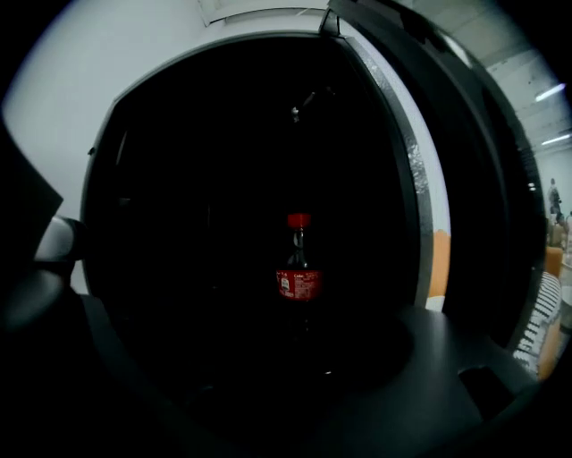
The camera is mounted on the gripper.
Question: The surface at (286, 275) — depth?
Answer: 0.140 metres

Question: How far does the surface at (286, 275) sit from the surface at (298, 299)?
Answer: 0.029 metres

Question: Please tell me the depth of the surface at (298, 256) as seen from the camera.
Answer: 0.153 metres

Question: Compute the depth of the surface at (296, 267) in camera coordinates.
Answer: 0.149 metres

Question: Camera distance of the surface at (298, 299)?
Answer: 0.134 metres

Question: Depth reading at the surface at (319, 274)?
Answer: 0.137 metres

